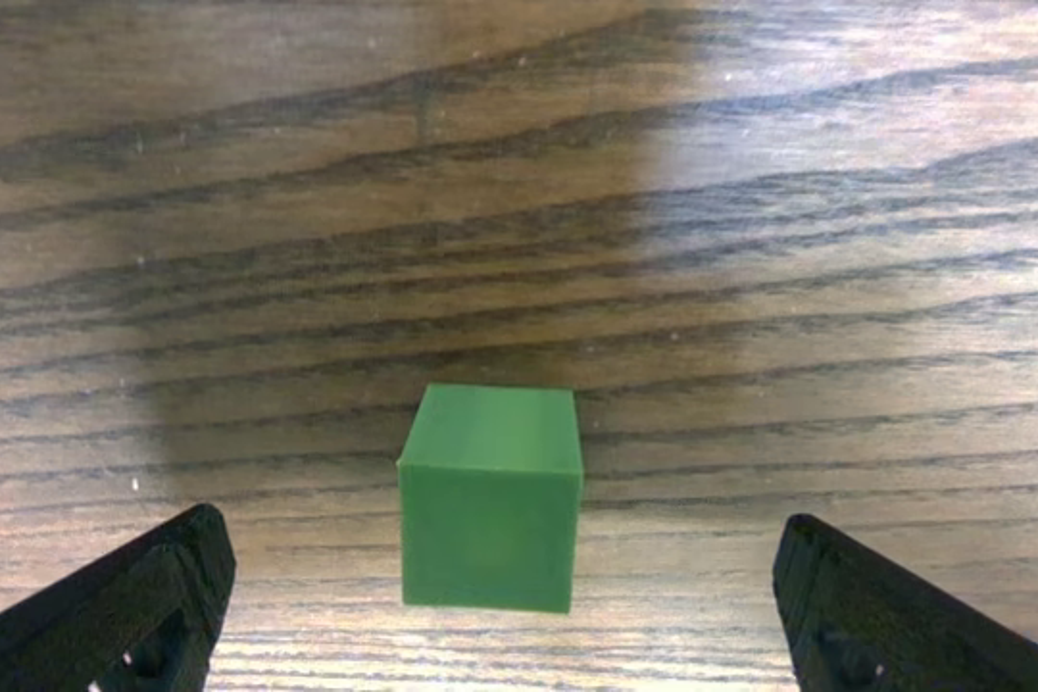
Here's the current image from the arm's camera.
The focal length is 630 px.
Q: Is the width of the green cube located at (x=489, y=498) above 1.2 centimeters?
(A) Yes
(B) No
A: A
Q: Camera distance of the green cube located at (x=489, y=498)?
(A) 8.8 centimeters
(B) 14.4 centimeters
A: A
